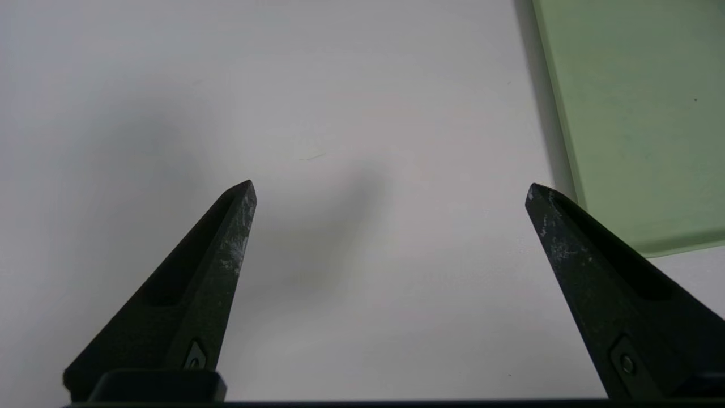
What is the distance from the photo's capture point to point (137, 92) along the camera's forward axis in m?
0.23

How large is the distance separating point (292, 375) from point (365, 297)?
0.06 m

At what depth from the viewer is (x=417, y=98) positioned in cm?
22.8

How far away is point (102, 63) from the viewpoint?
232 mm

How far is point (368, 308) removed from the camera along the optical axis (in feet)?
0.71

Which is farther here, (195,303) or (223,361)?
(223,361)

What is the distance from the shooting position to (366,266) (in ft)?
0.72

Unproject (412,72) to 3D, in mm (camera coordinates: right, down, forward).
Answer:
(32, -84, 229)

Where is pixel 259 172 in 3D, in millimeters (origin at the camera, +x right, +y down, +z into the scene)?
(-63, -21, 225)

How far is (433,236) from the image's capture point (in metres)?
0.22

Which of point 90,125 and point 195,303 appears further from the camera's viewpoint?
point 90,125

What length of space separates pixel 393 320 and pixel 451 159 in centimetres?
10.3

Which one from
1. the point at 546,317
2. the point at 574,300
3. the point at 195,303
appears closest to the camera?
the point at 195,303

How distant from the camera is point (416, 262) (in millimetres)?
218

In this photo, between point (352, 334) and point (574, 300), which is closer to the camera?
point (574, 300)

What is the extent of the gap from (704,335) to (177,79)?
26.6cm

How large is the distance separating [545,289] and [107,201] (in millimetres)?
271

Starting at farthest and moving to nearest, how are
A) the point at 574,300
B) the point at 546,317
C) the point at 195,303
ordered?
the point at 546,317, the point at 574,300, the point at 195,303

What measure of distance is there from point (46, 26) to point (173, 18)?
8.3 cm

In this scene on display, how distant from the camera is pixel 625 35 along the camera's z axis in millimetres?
228

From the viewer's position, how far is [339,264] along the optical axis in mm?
219

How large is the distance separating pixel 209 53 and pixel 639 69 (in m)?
0.27

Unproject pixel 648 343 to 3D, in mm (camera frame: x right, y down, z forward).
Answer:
(56, 27, 70)
